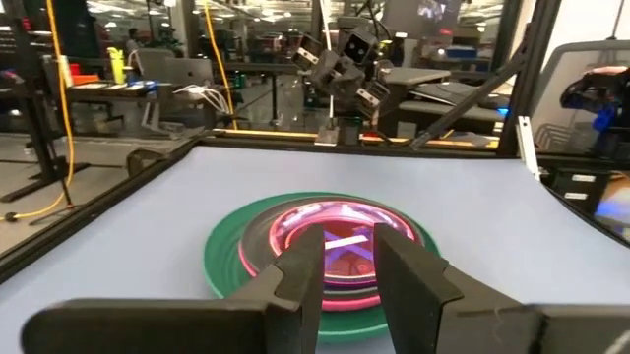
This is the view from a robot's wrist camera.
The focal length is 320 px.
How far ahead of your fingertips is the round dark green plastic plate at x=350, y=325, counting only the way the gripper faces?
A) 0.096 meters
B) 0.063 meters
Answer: A)
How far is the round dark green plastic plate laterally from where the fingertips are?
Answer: right by 0.015 meters
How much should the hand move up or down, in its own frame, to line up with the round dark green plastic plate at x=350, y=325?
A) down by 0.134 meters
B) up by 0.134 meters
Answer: A)
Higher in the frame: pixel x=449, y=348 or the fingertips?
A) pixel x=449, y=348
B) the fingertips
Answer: B)
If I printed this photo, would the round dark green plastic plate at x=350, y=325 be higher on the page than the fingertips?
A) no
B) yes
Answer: A)
